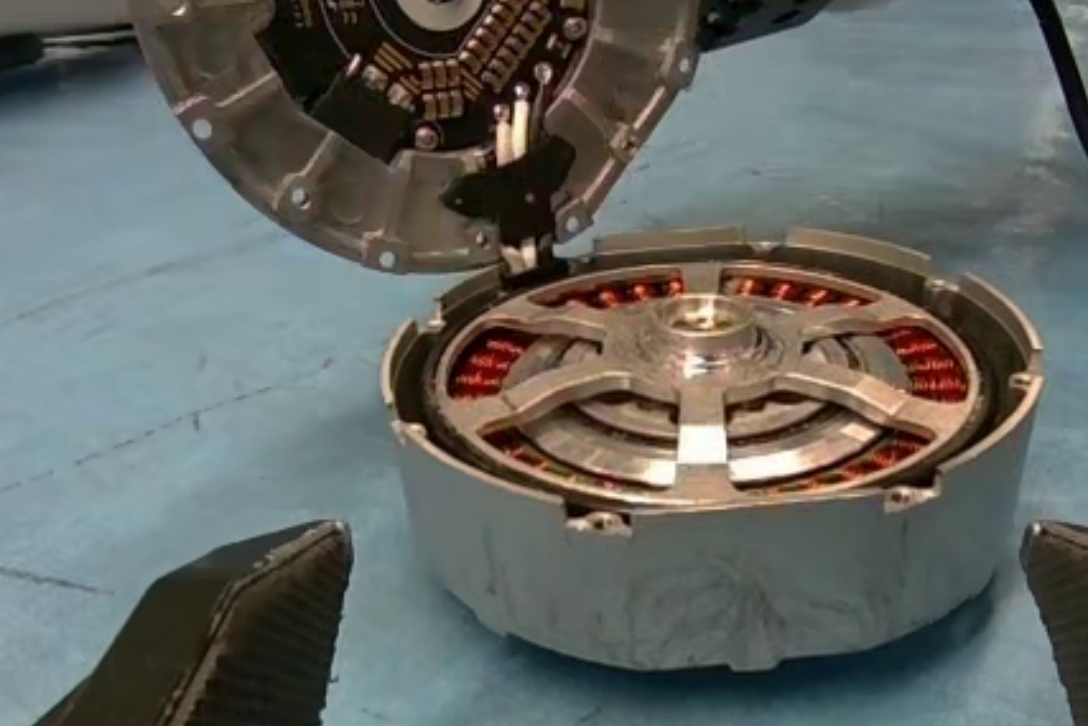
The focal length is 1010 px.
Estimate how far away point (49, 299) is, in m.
0.264
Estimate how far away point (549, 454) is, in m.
0.134
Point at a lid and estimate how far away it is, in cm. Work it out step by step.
Pixel: (426, 57)
Edge pixels: (151, 66), (694, 66)
Size in pixels = 694 - 151 = 543 px
True size ≈ 8.6 cm
Depth = focal length * true size / size in pixels = 1010 * 8.6 / 543 = 16.0 cm
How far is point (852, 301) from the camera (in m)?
0.164
